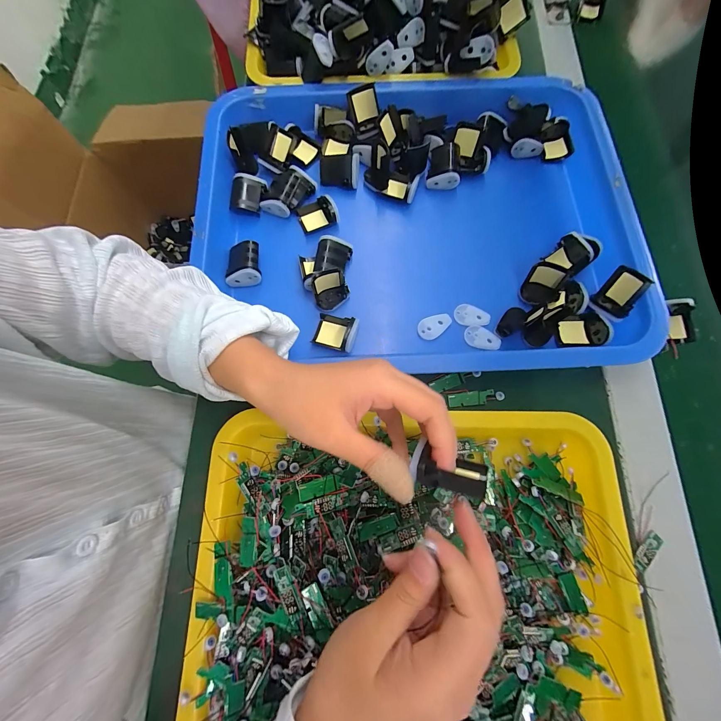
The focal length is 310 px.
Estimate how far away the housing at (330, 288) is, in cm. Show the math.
Endpoints: (324, 272), (336, 308)
True size: about 3.8 cm
Size in the image = sqrt((336 - 324)^2 + (308 - 272)^2) = 38 px
Depth = focal length * true size / size in the image = 310 * 3.8 / 38 = 31.0 cm
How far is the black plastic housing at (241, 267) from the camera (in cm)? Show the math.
Endpoints: (243, 240), (243, 287)
True size: about 4.8 cm
Size in the image = 287 - 240 = 47 px
Depth = focal length * true size / size in the image = 310 * 4.8 / 47 = 31.7 cm
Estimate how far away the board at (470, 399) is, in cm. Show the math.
Endpoints: (446, 400), (495, 397)
True size: about 4.7 cm
Size in the image = sqrt((495 - 446)^2 + (400 - 397)^2) = 49 px
Depth = focal length * true size / size in the image = 310 * 4.7 / 49 = 29.7 cm
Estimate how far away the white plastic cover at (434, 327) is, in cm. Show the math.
Endpoints: (417, 332), (452, 321)
True size: about 3.6 cm
Size in the image = sqrt((452 - 417)^2 + (332 - 321)^2) = 37 px
Depth = focal length * true size / size in the image = 310 * 3.6 / 37 = 30.2 cm
